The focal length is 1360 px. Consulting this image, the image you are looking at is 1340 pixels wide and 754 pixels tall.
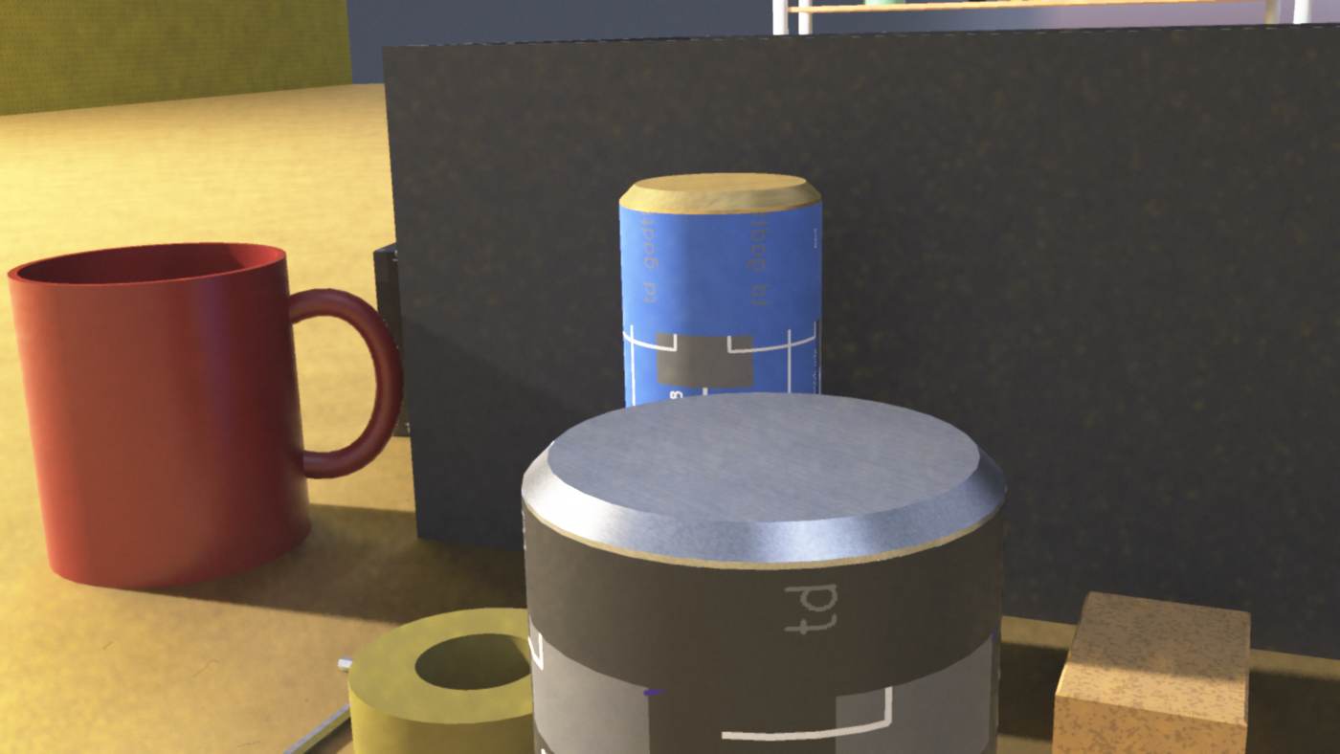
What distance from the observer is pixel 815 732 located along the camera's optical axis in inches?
7.13

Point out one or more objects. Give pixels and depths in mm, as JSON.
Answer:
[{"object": "box", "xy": [1153, 679], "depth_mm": 321}, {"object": "mug", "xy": [178, 408], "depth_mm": 434}]

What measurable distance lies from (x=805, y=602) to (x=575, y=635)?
0.035m

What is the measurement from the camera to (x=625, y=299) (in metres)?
0.357

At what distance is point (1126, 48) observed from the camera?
0.359 metres

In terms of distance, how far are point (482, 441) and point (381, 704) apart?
15.2 centimetres

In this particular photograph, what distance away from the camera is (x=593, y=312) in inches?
17.17

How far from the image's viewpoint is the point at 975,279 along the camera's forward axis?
1.273ft

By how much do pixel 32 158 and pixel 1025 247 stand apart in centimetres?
212.3

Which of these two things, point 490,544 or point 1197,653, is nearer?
point 1197,653

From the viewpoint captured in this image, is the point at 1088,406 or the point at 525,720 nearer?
the point at 525,720

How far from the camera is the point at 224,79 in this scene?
4.483 meters

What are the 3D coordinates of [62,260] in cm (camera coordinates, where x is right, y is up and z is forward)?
(-21.4, 4.1, 48.0)

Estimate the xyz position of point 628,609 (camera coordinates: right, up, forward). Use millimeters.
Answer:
(-6, -31, 183)

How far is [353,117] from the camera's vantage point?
3089mm

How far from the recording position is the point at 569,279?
43.7cm

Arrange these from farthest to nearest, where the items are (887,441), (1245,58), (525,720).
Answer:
(1245,58)
(525,720)
(887,441)

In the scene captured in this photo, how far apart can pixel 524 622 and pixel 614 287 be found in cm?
11.7
